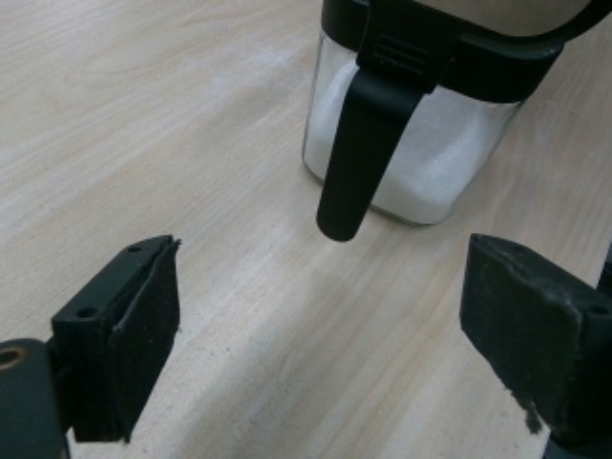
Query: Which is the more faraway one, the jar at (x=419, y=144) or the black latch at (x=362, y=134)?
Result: The more distant is the jar.
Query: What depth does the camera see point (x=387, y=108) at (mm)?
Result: Roughly 113 mm.
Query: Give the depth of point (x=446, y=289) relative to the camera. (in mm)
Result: Looks like 167 mm.
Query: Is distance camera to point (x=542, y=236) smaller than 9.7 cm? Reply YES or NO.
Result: NO
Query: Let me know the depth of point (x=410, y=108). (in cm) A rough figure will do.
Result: 11 cm from the camera.
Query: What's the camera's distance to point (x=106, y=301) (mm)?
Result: Looks like 67 mm.
